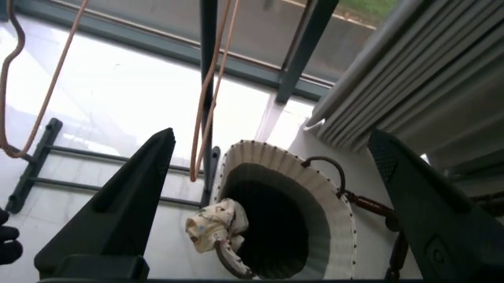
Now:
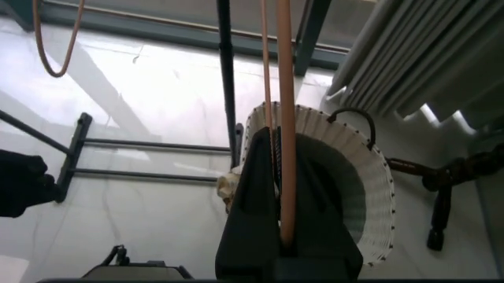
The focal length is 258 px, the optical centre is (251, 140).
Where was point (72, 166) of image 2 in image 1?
[33, 174]
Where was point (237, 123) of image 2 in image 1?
[214, 146]
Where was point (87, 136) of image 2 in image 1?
[55, 143]
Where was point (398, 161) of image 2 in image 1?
[365, 199]
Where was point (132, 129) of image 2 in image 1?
[105, 140]
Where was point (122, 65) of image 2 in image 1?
[101, 71]
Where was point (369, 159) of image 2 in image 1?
[337, 206]
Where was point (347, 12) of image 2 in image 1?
[333, 50]
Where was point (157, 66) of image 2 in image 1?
[139, 76]
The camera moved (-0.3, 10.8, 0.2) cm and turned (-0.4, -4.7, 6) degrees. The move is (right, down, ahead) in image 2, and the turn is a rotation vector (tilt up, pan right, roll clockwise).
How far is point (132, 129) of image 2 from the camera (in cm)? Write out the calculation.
Same point in image 1: (105, 140)
Lens distortion: small
With the camera's turn undone = (105, 140) rotated by (0.4, 4.7, -6) degrees = (132, 152)
Parallax in y = 152 − 129 = 23 px
Pixels from centre = 152 − 140 = 12 px
Depth = (focal length × move down − pixels from centre × move ahead) / parallax = (258 × 10.8 − 12 × 0.2) / 23 = (2786.4 − 2.4) / 23 = 2784 / 23 = 121.0 cm
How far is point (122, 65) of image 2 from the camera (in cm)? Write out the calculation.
Same point in image 1: (101, 71)
Lens distortion: small
With the camera's turn undone = (101, 71) rotated by (0.4, 4.7, -6) degrees = (122, 86)
Parallax in y = 86 − 65 = 21 px
Pixels from centre = 86 − 140 = -54 px
Depth = (focal length × move down − pixels from centre × move ahead) / parallax = (258 × 10.8 − (-54) × 0.2) / 21 = (2786.4 − (-10.8)) / 21 = 2797.2 / 21 = 133.2 cm
